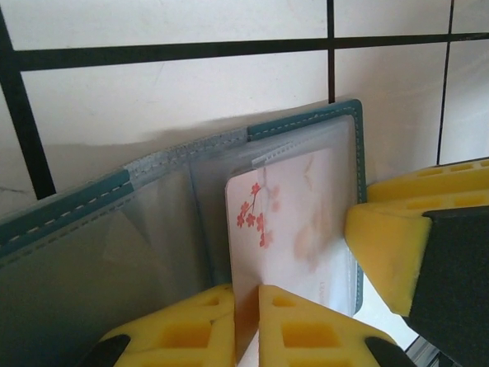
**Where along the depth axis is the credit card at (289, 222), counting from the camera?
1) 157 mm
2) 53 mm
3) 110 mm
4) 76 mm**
3) 110 mm

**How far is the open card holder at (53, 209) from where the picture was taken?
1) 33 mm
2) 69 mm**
2) 69 mm

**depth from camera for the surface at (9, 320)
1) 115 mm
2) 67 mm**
2) 67 mm

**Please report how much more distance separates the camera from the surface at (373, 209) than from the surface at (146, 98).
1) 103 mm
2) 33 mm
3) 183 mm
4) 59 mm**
2) 33 mm

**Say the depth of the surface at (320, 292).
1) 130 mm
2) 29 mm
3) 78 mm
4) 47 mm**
1) 130 mm

